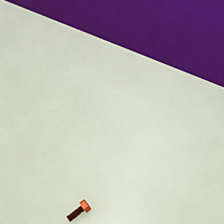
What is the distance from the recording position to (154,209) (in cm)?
22.3

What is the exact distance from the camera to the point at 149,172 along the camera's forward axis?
0.248 m

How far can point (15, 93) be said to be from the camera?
339 millimetres

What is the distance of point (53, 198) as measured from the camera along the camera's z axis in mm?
240

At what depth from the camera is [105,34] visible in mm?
809

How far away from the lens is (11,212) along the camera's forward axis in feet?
0.772

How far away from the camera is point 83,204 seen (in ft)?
0.725

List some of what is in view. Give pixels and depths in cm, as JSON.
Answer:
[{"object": "bolt", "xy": [79, 210], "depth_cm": 22.2}]

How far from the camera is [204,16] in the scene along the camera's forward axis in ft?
1.856
